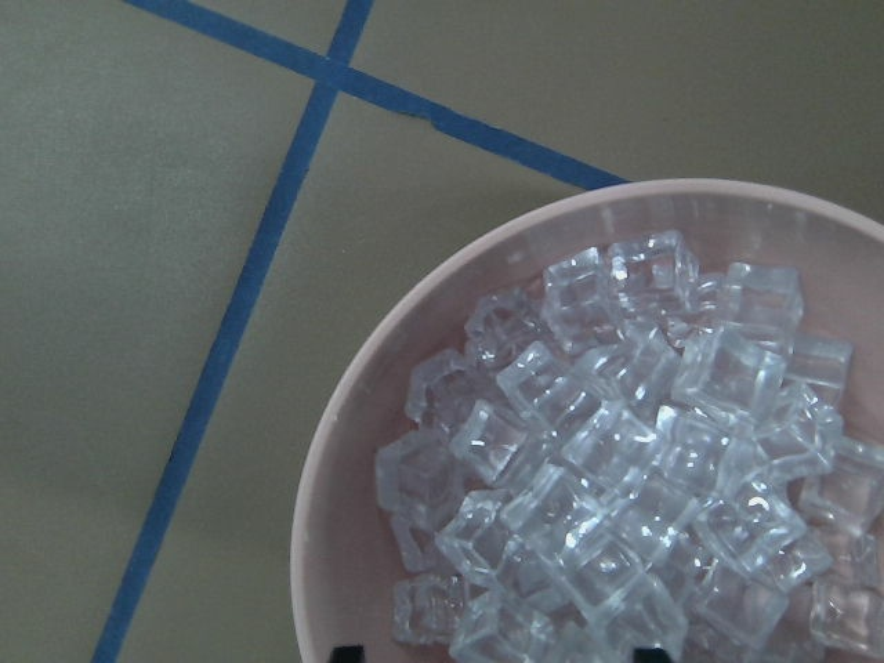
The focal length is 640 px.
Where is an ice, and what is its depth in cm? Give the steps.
Location: (760, 297)
Endpoints: (720, 291), (802, 316)
Span in pixels = √((802 - 720)² + (316 - 291)²) = 86 px
Actual span ≈ 2.6 cm
Depth = focal length · actual span / span in pixels = 640 · 2.6 / 86 = 19.3 cm
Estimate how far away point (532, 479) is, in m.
0.205
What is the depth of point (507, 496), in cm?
20.7
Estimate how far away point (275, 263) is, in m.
0.261
